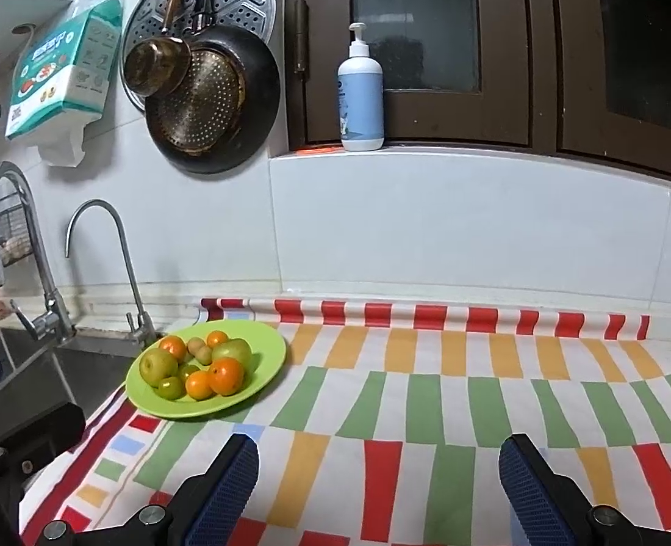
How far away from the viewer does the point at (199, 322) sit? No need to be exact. It's 62 centimeters away.
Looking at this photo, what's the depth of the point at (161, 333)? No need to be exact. Roughly 60 centimeters from the viewpoint.
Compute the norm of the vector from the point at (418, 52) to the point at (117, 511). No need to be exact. That's roughly 68 centimeters.
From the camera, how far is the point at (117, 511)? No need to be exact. Roughly 25 centimeters.
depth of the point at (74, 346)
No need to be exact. It's about 62 centimeters away.
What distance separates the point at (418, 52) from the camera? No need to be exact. It's roughly 50 centimeters from the lens.
